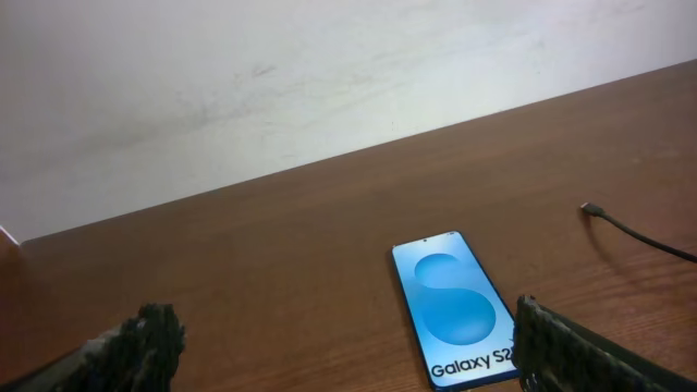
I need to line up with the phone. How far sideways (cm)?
8.9 right

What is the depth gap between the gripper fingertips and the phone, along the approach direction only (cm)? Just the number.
14.5

